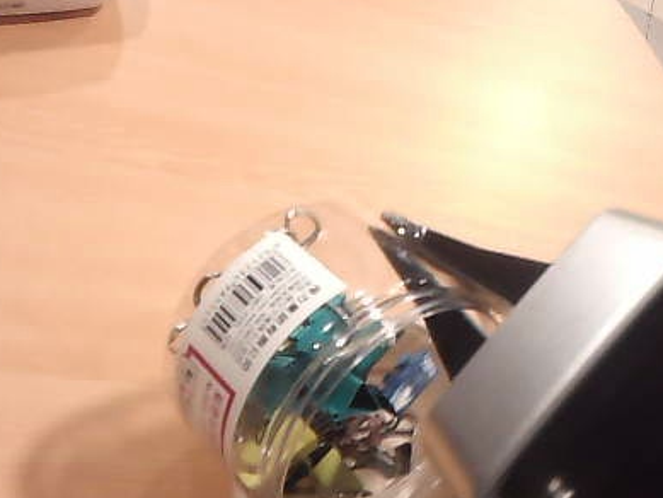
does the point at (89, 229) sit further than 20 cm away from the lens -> yes
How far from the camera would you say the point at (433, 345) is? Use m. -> roughly 0.24 m
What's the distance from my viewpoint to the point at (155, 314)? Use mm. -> roughly 405 mm
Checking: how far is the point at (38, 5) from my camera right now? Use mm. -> roughly 467 mm
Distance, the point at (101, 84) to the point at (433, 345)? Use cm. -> roughly 31 cm
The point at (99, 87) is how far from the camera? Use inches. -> roughly 18 in
